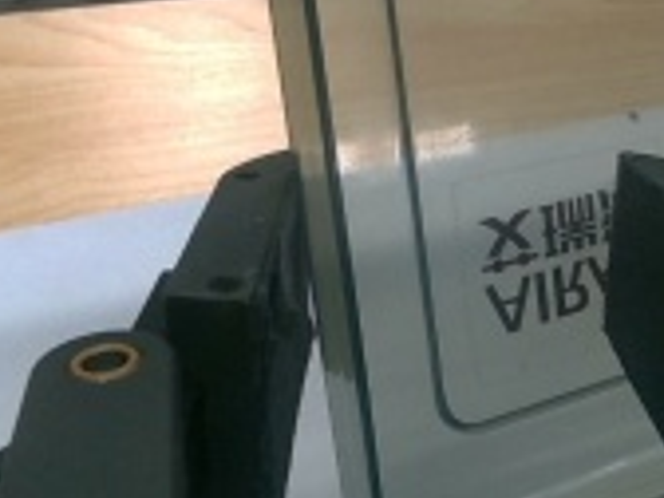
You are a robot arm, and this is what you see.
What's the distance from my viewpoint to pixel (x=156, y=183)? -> 8.2in
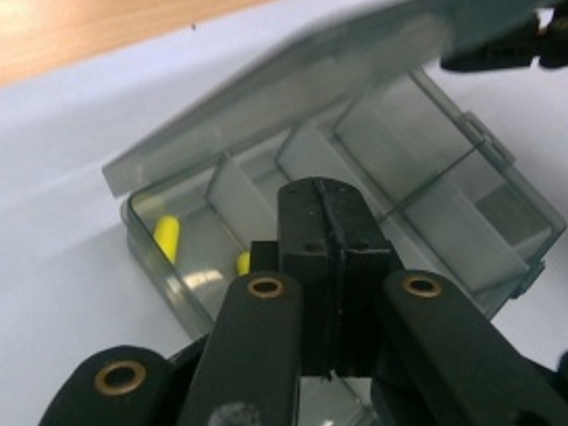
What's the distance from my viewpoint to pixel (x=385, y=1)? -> 14.7in
